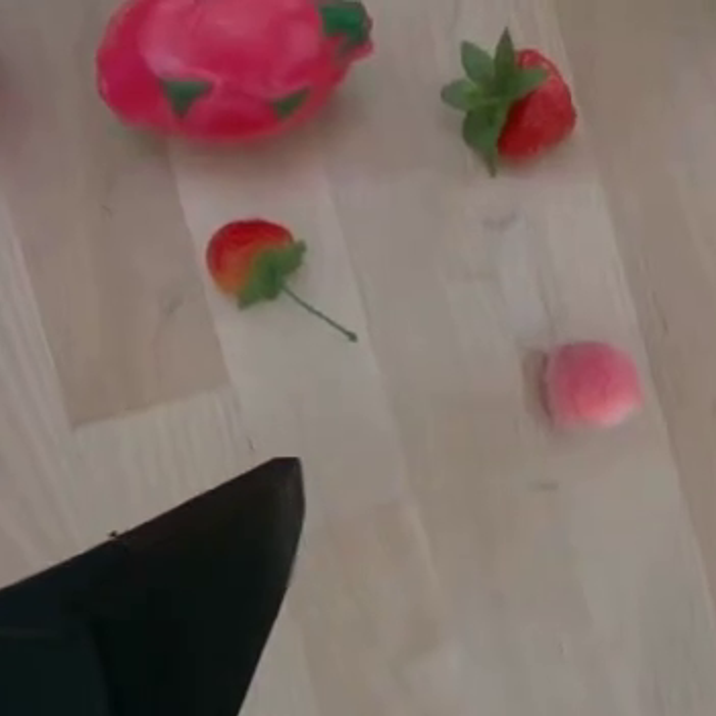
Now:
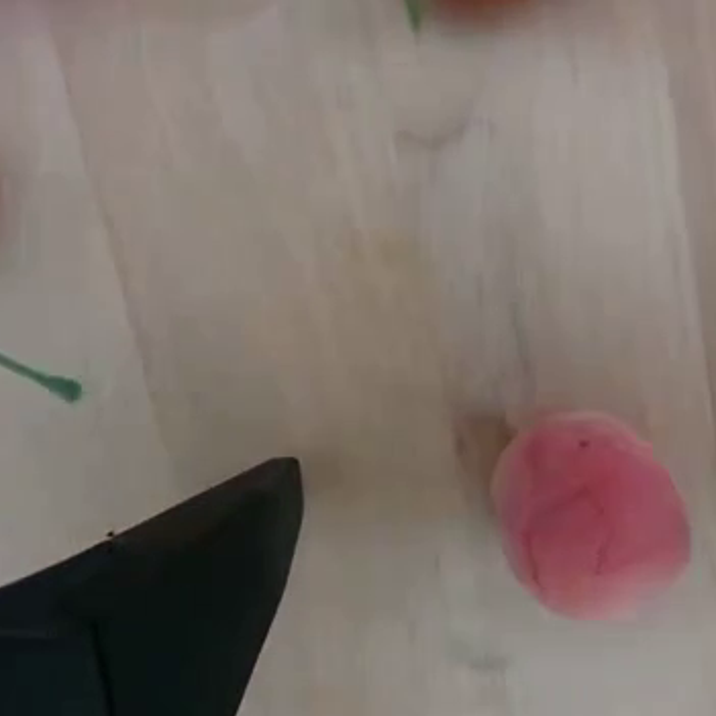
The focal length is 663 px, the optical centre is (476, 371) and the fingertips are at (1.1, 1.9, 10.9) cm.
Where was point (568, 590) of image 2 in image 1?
[591, 409]
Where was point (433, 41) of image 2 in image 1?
[497, 179]
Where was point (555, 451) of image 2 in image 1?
[575, 352]
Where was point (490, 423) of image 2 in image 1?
[537, 353]
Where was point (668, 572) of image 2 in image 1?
[634, 396]
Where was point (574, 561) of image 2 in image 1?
[592, 395]
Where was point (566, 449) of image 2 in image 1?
[580, 350]
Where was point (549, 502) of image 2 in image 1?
[576, 373]
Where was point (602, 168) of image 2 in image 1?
[578, 233]
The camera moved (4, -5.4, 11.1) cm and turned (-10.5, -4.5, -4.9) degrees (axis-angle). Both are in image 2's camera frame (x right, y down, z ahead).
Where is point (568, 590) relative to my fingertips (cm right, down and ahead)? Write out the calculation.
Same point in image 1: (591, 409)
Lens distortion: small
Without the rotation = (591, 409) rotated by (10.5, 4.5, 4.9) degrees = (648, 299)
Parallax in y = 299 - 590 = -291 px
Pixels from centre = 299 - 371 = -72 px
Depth = (focal length * move down - pixels from centre * move ahead) / parallax = (663 * (-5.4) - (-72) * 11.1) / (-291) = (-3580.2 - (-799.2)) / (-291) = -2781 / (-291) = 9.6 cm
Right of the camera = (x - centre x) * depth / focal length = (568 - 476) * 9.6 / 663 = 1.3 cm
Down from the camera = (y - centre y) * depth / focal length = (590 - 371) * 9.6 / 663 = 3.2 cm
From the fingertips = (right, down, depth) - fingertips = (1.3, 3.2, 9.6) - (1.1, 1.9, 10.9) = (0.2, 1.3, -1.3) cm
Is that point where the fingertips would close? yes
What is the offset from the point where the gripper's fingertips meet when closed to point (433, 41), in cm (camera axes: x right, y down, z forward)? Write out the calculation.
Same point in image 1: (497, 179)
Lens distortion: small
Without the rotation = (497, 179) rotated by (10.5, 4.5, 4.9) degrees = (576, 42)
Parallax in x = 576 - 433 = 143 px
Pixels from centre = 576 - 476 = 100 px
Depth = (focal length * move right - pixels from centre * move ahead) / parallax = (663 * 4 - 100 * 11.1) / 143 = (2652 - 1110) / 143 = 1542 / 143 = 10.8 cm
Right of the camera = (x - centre x) * depth / focal length = (433 - 476) * 10.8 / 663 = -0.7 cm
Down from the camera = (y - centre y) * depth / focal length = (41 - 371) * 10.8 / 663 = -5.4 cm
From the fingertips = (right, down, depth) - fingertips = (-0.7, -5.4, 10.8) - (1.1, 1.9, 10.9) = (-1.8, -7.3, -0.1) cm
Is that point where the fingertips would close? no
